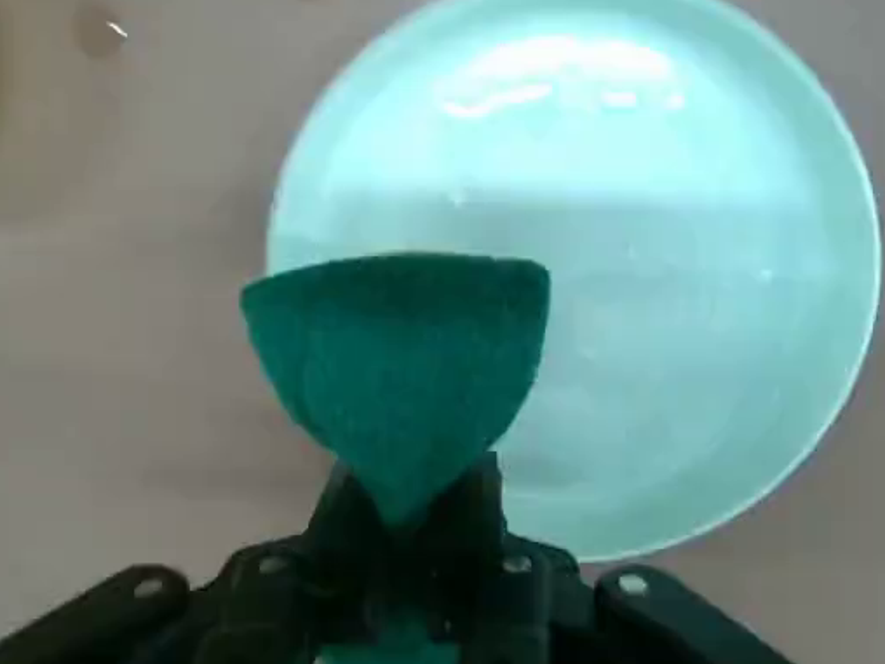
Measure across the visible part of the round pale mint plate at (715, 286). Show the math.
True span ≈ 18.2 cm
Edges: (401, 22), (807, 456)
Span in the image = √((807 - 401)² + (456 - 22)²) = 594 px
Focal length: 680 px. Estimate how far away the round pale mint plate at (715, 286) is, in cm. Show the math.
Depth = focal length × true span / span in the image = 680 × 18.2 / 594 = 20.8 cm
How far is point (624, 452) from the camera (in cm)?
23.1
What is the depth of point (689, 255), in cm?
21.7
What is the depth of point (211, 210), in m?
0.229
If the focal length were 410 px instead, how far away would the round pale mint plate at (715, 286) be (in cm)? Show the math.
Depth = focal length × true span / span in the image = 410 × 18.2 / 594 = 12.6 cm
